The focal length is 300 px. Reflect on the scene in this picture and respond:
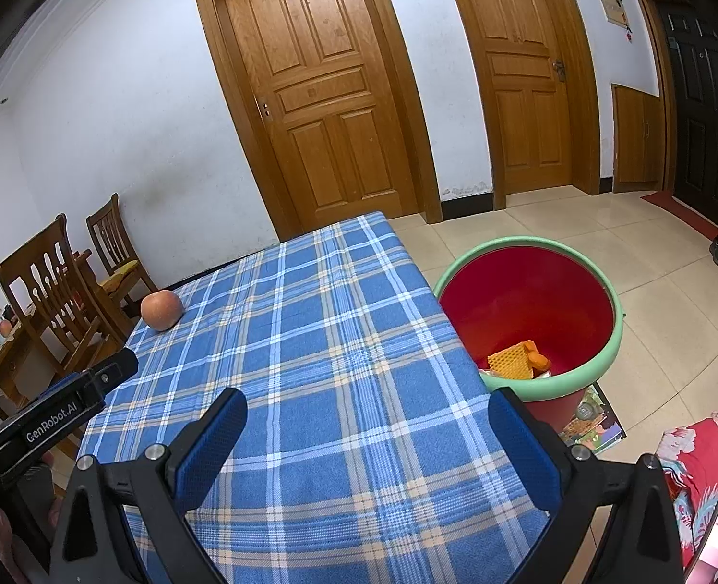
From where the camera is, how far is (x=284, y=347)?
312mm

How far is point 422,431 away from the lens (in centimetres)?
19.4

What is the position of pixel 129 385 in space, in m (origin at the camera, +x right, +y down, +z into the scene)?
(-0.353, 0.137, 0.333)

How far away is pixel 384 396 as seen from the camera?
9.00 inches

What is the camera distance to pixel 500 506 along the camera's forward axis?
131 mm

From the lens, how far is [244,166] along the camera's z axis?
56.99 inches

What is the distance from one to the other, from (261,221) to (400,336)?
5.172 feet

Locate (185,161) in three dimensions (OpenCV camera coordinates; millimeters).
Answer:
(-1004, -763, 1368)

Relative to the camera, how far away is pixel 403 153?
1671 millimetres

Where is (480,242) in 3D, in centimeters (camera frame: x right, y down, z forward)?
(62.6, -26.0, 142.6)

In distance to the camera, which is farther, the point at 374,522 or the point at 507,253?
the point at 507,253

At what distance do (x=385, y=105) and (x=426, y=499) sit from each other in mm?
1828

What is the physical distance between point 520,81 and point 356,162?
127.5 centimetres

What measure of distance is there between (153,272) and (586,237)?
2.726m

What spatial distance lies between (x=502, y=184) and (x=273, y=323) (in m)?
1.731

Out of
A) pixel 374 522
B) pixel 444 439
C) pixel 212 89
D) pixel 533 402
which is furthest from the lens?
pixel 212 89

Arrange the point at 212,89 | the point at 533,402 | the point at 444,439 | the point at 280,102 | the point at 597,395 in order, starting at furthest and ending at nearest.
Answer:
the point at 280,102
the point at 212,89
the point at 597,395
the point at 533,402
the point at 444,439

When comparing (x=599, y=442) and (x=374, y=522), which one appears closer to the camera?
(x=374, y=522)

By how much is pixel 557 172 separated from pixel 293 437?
2412mm

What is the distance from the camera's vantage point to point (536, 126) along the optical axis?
154.1cm

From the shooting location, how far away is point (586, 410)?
370 millimetres

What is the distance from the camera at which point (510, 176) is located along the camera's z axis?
69.14 inches

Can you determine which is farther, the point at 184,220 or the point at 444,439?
the point at 184,220
